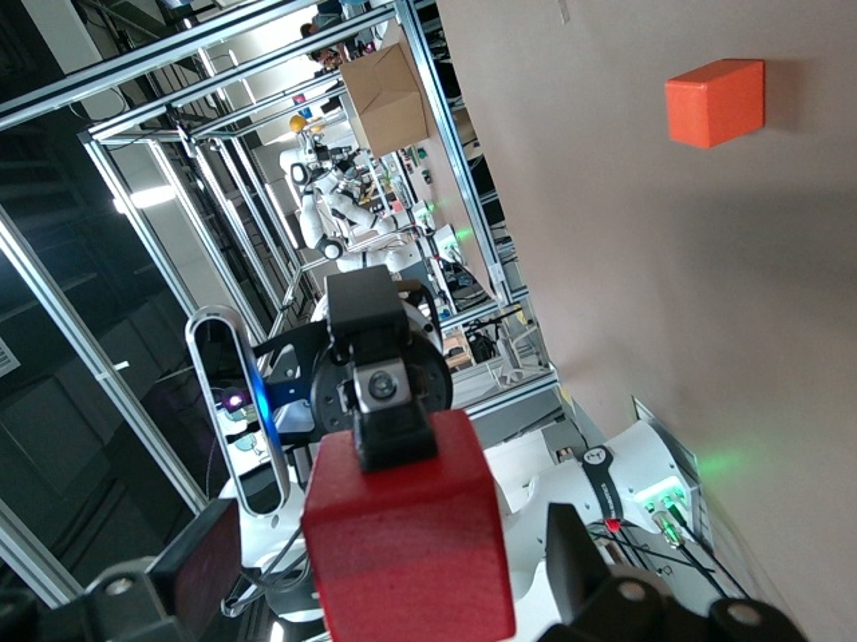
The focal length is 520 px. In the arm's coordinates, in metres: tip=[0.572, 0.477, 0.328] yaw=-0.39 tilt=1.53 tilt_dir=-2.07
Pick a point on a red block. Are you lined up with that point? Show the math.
Red block: pixel (403, 537)
Where the gripper would land if lowered vertically: right of the image
Offset right in the image ≈ -0.004 m
Offset up in the image ≈ 0.034 m
Image right, in the arm's axes = (cos(yaw), sin(yaw)) = (cos(-0.39), sin(-0.39)) = (0.925, -0.380)
Image up, in the arm's axes = (-sin(yaw), cos(yaw)) = (0.380, 0.925)
Move = offset right × image right + offset up × image up = -0.004 × (0.925, -0.380) + 0.034 × (0.380, 0.925) = (0.009, 0.033) m
New position = tip + move = (0.572, 0.477) + (0.009, 0.033) = (0.581, 0.510) m
Distance to move = √(0.009² + 0.033²) = 0.034 m
Lined up (within 0.02 m)? 0.034 ≥ 0.02, so no
